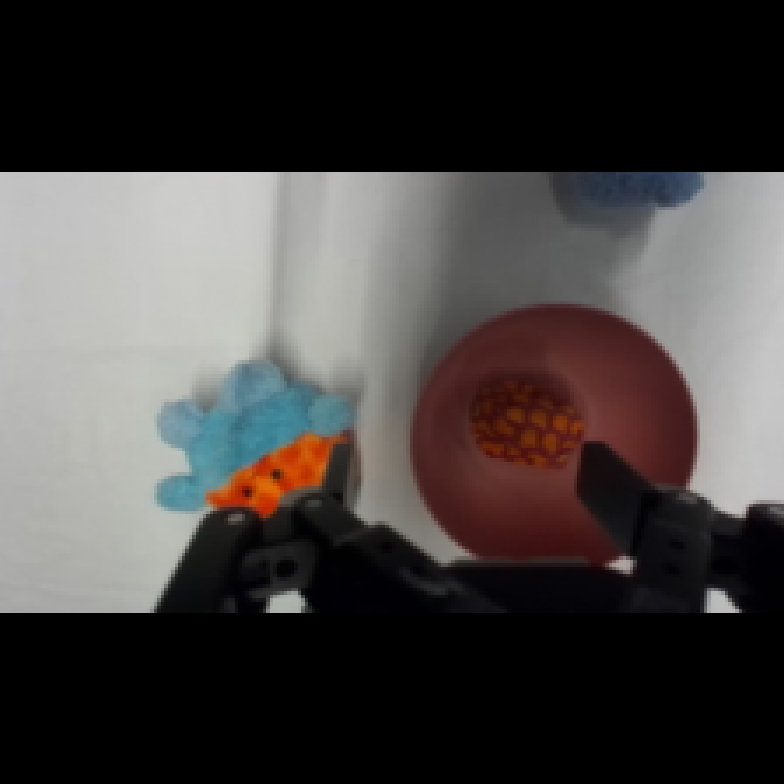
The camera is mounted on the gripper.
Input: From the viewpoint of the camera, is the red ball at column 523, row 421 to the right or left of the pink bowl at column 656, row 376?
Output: left
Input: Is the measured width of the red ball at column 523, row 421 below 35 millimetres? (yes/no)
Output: no
